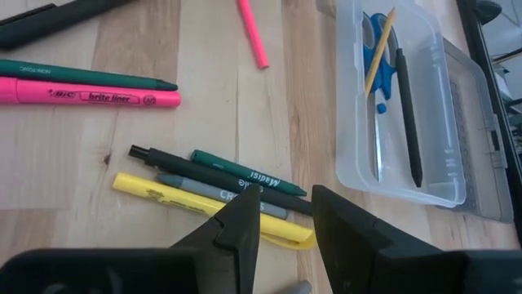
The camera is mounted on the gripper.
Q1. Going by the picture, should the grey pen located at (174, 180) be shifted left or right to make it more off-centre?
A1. left

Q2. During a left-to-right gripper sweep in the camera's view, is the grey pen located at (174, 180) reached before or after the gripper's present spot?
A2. before

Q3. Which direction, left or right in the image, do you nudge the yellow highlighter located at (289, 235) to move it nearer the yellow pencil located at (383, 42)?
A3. right

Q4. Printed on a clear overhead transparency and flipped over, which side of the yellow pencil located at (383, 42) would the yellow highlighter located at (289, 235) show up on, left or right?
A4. right

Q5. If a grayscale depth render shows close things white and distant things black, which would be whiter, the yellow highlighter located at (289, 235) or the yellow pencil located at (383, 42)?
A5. the yellow highlighter

